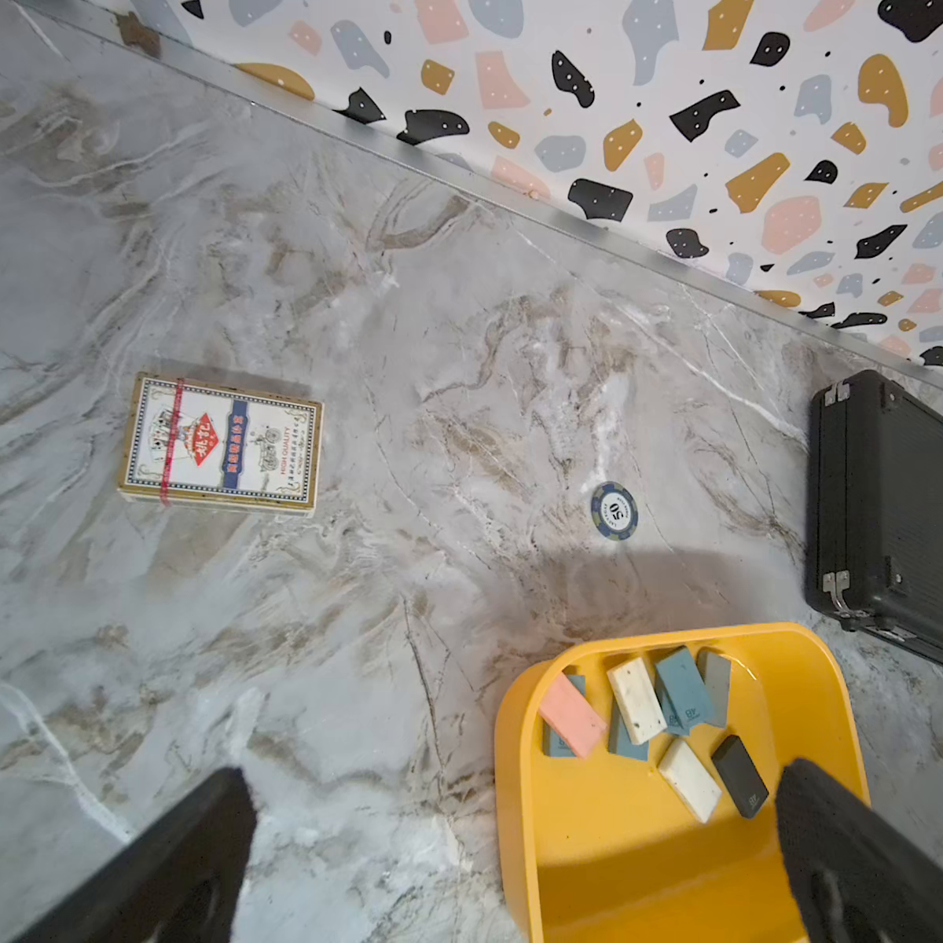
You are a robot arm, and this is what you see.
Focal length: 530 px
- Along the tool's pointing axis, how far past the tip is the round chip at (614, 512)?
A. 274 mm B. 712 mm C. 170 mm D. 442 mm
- A
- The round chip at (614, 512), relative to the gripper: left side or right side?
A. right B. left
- A
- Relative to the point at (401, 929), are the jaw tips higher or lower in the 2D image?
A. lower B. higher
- B
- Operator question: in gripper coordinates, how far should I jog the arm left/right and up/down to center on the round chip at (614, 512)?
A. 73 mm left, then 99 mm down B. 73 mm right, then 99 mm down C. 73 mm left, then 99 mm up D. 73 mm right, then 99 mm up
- B
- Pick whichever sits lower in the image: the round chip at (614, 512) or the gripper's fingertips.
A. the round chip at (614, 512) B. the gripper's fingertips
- B
